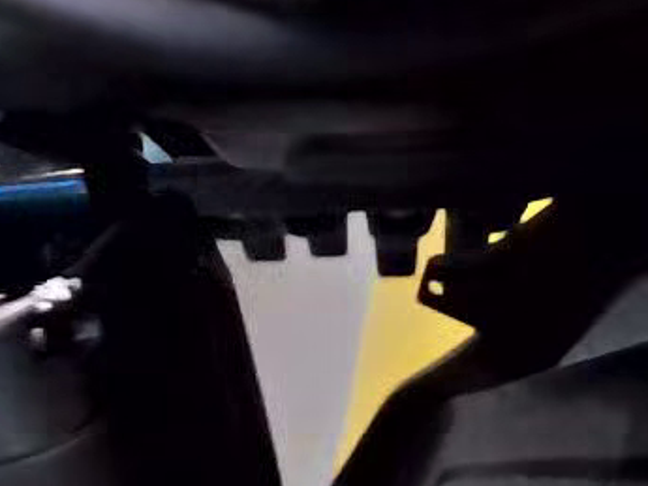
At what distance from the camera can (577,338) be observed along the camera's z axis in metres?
0.074

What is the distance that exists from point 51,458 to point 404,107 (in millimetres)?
41

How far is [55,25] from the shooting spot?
4.3 centimetres

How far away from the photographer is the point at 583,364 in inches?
3.24

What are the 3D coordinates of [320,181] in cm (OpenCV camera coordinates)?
(0.0, -0.6, 5.8)

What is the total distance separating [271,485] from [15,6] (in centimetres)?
5.5

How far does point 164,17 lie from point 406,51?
0.72 inches

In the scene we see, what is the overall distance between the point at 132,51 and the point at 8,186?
0.020 m

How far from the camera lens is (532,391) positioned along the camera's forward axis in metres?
0.086

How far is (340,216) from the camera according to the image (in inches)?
3.17

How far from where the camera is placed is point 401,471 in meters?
0.094

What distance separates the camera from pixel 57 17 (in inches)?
1.70

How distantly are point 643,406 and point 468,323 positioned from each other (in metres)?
0.039

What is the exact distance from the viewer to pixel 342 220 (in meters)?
0.086

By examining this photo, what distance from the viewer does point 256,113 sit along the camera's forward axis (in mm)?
49

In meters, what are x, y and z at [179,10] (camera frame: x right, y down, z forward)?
(-0.011, -0.017, 0.044)

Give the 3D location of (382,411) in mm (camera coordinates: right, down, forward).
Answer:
(10, 29, 97)
